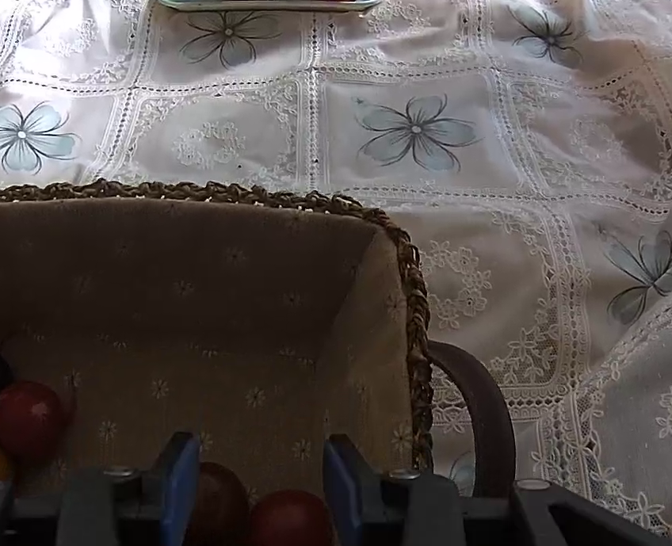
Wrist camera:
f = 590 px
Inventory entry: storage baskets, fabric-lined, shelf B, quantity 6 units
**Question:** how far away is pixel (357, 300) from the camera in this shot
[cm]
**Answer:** From where the picture was taken, pixel (357, 300) is about 24.1 cm away.

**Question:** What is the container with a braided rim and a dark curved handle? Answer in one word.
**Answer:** Basket

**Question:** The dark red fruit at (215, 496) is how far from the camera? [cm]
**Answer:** In this image, the depth of the dark red fruit at (215, 496) is roughly 23.5 cm.

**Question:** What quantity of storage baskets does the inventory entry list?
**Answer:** 6 units

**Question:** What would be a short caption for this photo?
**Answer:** Gripper over a fabric-lined basket

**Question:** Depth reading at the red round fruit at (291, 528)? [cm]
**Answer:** In this image, the depth of the red round fruit at (291, 528) is roughly 23.4 cm.

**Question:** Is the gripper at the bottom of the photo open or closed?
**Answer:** The gripper is open.

